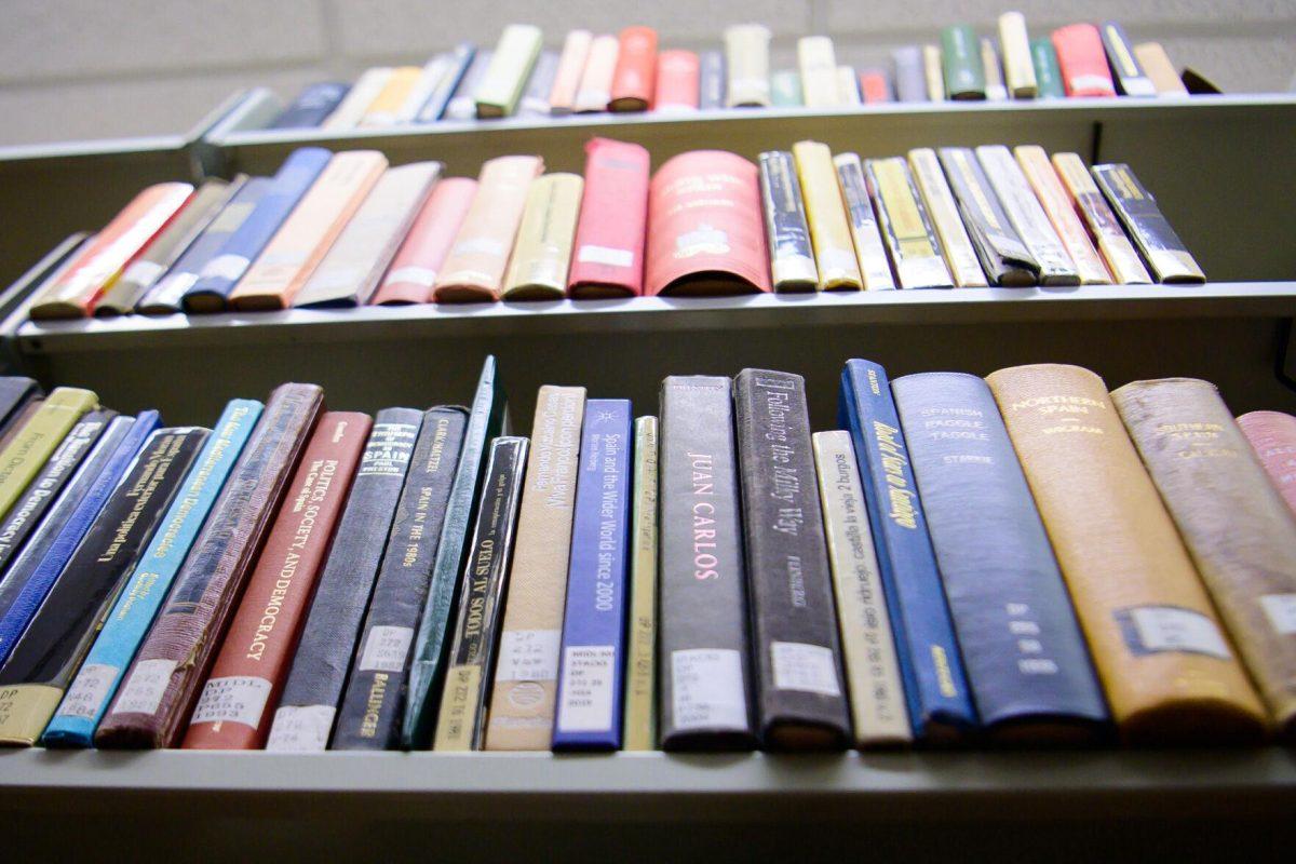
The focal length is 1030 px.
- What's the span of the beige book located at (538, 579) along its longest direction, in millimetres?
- 214 millimeters
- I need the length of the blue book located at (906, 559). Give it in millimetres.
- 218 millimeters
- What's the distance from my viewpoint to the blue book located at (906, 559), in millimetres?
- 577 millimeters
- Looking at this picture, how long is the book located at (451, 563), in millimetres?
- 237 millimeters
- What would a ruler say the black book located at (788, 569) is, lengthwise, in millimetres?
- 214 millimeters
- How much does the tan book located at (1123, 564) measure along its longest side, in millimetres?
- 224 millimeters
